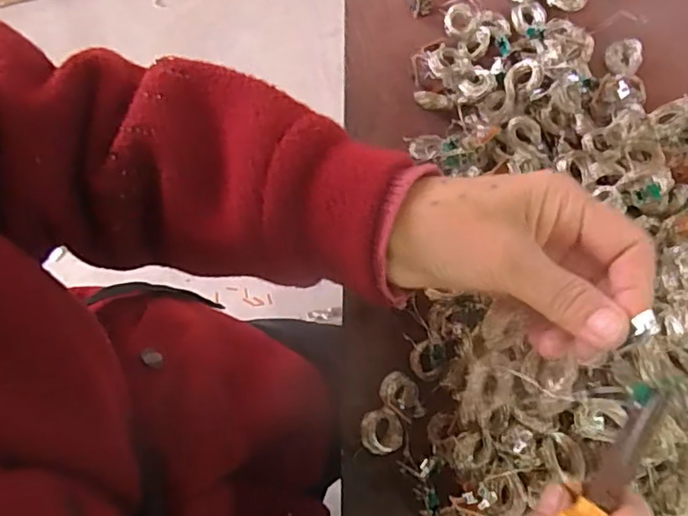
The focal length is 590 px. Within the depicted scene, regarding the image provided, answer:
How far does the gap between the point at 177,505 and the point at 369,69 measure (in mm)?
358

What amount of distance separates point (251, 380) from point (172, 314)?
0.301 ft

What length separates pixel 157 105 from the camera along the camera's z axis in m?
0.29

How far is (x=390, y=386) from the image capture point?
389mm

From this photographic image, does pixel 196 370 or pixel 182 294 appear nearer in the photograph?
pixel 196 370

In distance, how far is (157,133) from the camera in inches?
11.28

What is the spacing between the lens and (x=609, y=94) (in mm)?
406

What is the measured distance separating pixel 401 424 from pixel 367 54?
0.28 m

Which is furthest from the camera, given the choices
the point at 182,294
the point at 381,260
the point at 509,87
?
the point at 182,294

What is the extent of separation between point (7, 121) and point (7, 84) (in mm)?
19

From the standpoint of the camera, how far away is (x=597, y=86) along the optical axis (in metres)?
0.41

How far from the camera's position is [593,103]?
0.43m

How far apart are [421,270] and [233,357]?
11.91 inches

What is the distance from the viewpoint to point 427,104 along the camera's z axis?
0.44 metres

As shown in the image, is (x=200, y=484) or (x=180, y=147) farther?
(x=200, y=484)

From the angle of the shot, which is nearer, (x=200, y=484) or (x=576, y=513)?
(x=576, y=513)

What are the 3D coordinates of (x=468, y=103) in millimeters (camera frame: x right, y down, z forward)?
(93, -116, 435)

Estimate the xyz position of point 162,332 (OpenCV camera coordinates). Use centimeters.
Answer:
(-15.2, 6.3, 50.3)

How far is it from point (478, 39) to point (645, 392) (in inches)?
12.77

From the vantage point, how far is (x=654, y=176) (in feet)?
1.24

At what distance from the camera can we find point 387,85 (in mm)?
454

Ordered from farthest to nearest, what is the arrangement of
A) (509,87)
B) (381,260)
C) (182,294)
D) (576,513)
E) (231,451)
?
(182,294)
(231,451)
(509,87)
(381,260)
(576,513)

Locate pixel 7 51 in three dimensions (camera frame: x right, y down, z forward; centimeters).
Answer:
(-16.9, -10.4, 30.5)
